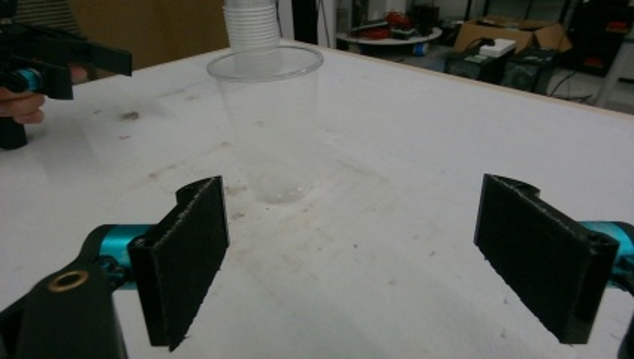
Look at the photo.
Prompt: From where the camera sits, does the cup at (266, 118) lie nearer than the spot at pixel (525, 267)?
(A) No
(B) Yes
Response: (A) No

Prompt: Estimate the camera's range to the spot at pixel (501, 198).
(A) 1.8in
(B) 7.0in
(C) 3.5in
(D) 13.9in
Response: (C) 3.5in

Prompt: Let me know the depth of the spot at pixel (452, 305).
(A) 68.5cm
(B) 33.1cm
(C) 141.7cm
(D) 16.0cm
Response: (D) 16.0cm

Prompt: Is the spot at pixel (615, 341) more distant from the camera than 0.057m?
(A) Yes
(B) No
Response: (A) Yes

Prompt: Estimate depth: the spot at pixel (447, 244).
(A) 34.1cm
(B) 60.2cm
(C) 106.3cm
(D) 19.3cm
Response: (D) 19.3cm

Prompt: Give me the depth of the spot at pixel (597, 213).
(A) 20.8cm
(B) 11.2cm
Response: (A) 20.8cm

